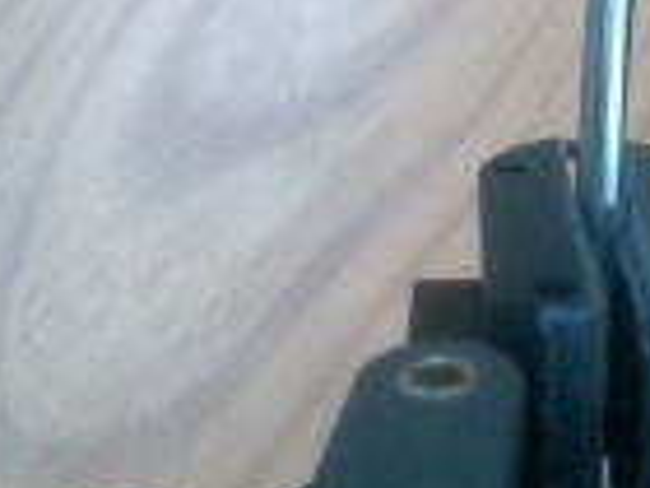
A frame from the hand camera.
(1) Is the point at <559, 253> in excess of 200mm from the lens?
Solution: no
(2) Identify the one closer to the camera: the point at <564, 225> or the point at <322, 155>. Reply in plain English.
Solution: The point at <564, 225>.
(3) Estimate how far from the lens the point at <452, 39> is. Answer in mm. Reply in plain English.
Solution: The camera is 168mm from the point at <452, 39>.
